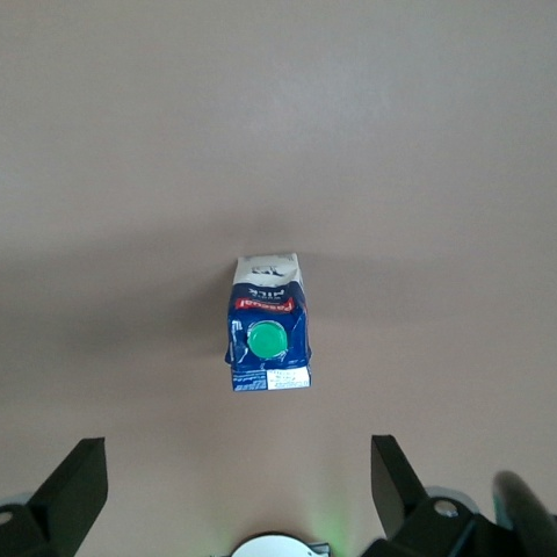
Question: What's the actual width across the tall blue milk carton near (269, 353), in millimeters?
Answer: 69 mm

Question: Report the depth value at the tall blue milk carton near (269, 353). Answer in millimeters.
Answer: 391 mm

